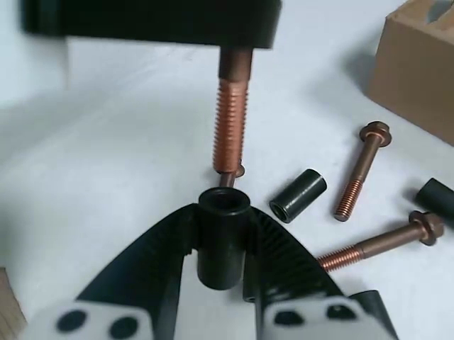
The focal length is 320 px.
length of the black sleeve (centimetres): 3.9
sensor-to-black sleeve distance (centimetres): 11.3
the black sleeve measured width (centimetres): 1.9
